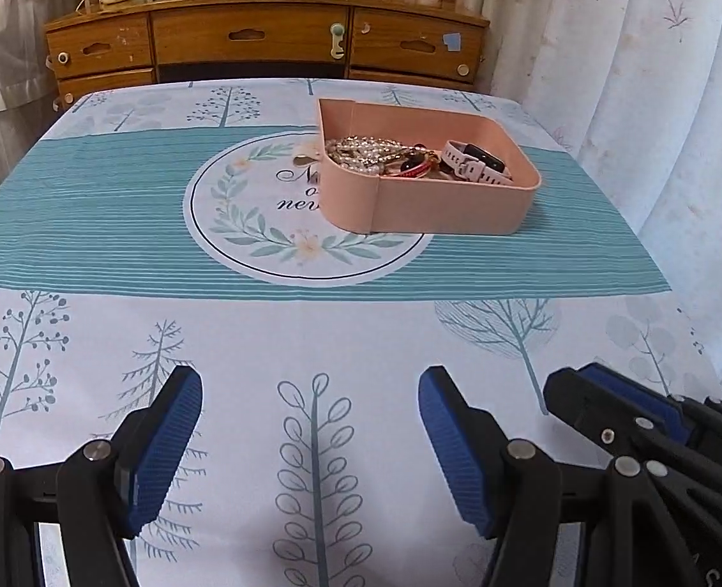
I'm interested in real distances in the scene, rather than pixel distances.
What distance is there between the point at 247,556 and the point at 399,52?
3.249 feet

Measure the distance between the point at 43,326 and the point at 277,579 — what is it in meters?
0.202

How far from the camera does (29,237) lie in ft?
0.762

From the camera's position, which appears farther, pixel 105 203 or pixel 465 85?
pixel 465 85

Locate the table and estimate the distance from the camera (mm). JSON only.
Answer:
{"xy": [80, 373], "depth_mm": 176}

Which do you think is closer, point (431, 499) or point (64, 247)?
point (431, 499)

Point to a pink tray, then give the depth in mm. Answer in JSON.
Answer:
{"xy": [440, 205], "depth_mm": 268}

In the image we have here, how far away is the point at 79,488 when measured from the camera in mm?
60

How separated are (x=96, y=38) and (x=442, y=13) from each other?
879 mm

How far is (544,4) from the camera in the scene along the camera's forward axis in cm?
58.4

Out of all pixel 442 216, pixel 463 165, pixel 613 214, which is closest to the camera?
pixel 442 216

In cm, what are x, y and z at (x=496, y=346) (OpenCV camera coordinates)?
(8.3, 3.3, 23.0)

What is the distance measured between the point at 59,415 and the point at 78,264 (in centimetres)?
11.6

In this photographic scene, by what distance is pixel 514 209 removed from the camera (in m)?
0.280

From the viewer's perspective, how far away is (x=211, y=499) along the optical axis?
0.499 ft

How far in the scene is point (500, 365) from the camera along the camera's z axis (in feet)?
0.727

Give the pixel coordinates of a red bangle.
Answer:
(417, 170)

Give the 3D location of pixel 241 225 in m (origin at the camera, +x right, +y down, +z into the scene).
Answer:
(-0.085, -0.048, 0.269)

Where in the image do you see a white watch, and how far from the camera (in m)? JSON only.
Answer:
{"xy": [475, 161], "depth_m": 0.299}

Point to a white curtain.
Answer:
[673,84]

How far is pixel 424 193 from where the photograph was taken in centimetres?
25.7

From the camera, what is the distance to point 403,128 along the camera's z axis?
13.75 inches
